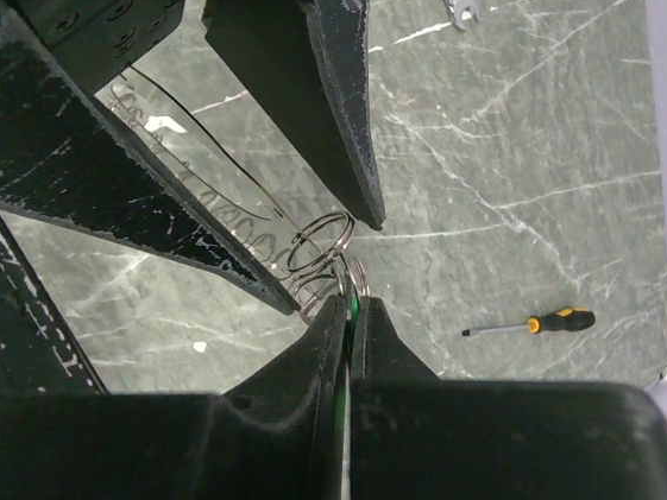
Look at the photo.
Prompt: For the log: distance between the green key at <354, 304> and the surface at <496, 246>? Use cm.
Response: 46.1 cm

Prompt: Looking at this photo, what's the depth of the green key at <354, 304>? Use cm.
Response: 13.1 cm

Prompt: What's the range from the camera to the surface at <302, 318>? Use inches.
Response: 18.4 in

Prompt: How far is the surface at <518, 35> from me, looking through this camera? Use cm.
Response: 51.5 cm

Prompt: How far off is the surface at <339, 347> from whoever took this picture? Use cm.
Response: 10.2 cm

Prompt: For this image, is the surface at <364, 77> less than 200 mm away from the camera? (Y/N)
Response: Y

